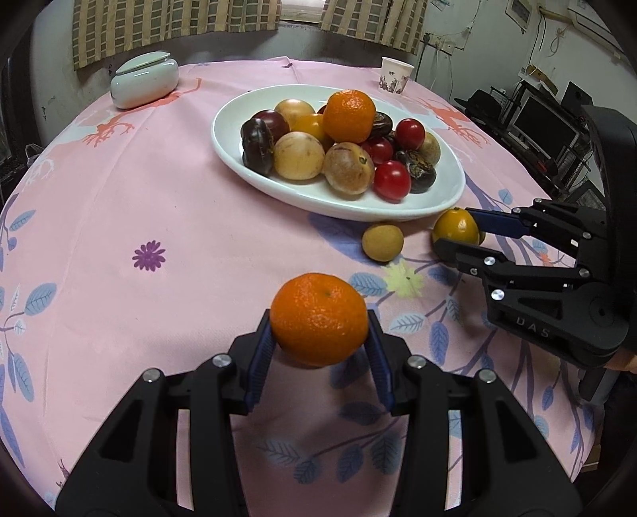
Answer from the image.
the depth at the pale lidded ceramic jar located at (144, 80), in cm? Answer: Maybe 24.8 cm.
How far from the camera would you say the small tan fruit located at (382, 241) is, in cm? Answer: 14.9 cm from the camera.
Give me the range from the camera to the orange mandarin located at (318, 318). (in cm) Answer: Looks like 9.4 cm.
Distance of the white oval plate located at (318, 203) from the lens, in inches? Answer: The depth is 5.6 in.
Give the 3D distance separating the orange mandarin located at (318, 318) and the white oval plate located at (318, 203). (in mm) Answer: approx 72 mm
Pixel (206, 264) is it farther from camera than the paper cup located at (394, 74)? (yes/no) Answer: No.
